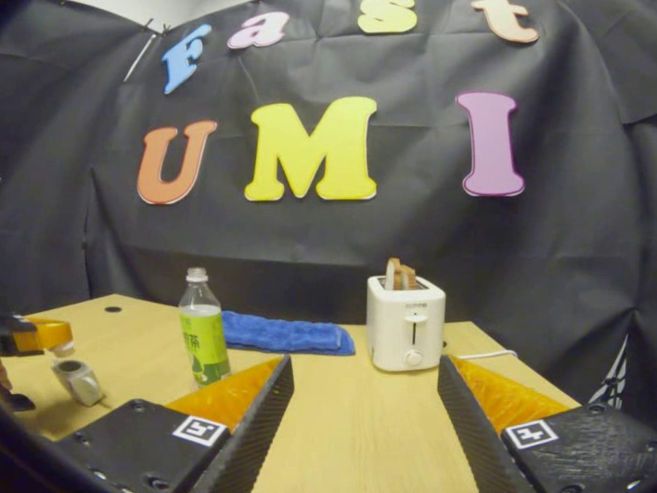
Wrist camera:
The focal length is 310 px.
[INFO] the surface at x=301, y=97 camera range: 740 millimetres
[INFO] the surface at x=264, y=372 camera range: 137 millimetres
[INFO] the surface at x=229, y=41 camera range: 844 millimetres
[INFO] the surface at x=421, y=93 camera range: 641 millimetres
